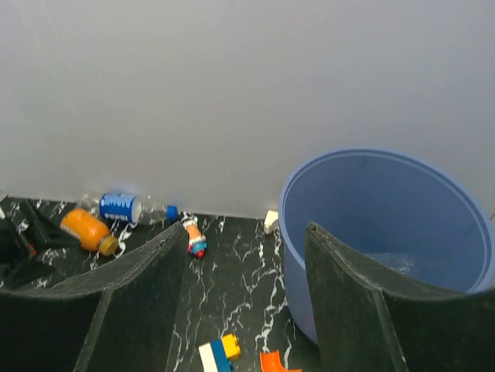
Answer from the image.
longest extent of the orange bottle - 126 millimetres
